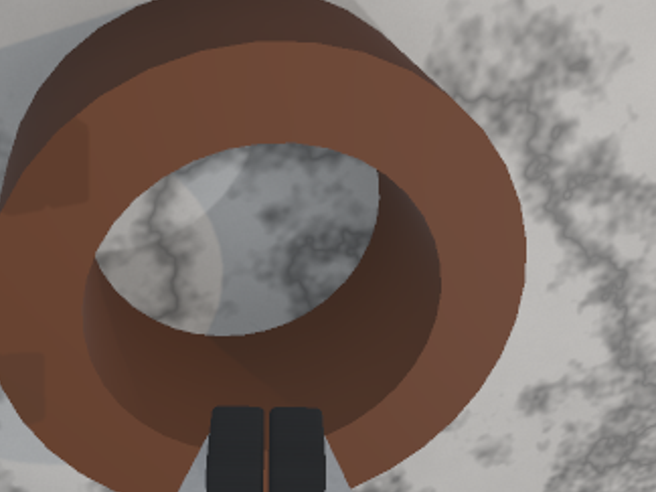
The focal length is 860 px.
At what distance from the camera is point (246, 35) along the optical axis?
157 millimetres

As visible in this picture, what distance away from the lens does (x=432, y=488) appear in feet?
0.937

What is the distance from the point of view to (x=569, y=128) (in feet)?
0.761

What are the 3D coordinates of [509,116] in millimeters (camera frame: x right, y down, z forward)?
(46, -33, 226)

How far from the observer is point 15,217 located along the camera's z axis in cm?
15.7

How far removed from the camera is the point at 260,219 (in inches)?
8.80

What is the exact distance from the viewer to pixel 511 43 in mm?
217

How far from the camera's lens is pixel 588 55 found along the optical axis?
0.223 m

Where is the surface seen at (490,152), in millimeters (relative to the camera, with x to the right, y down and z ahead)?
(32, -18, 174)

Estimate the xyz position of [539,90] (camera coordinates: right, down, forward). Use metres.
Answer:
(0.054, -0.040, 0.225)

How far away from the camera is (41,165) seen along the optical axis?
0.505ft

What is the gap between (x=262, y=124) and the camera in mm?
160
